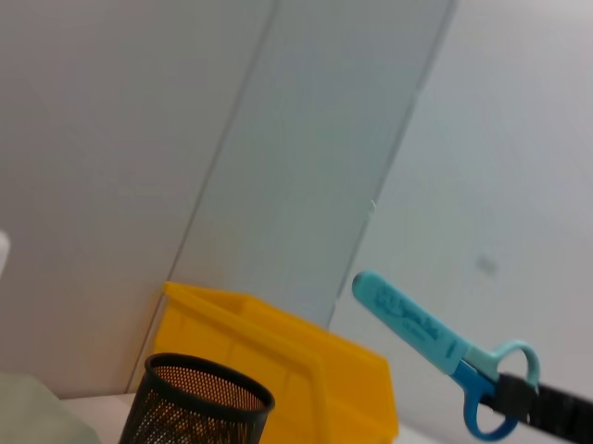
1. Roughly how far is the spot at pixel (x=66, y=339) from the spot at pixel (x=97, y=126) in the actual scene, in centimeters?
18.4 cm
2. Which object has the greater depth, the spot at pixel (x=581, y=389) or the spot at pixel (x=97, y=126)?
the spot at pixel (x=581, y=389)
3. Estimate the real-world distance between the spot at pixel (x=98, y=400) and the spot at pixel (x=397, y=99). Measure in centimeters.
58.2 cm
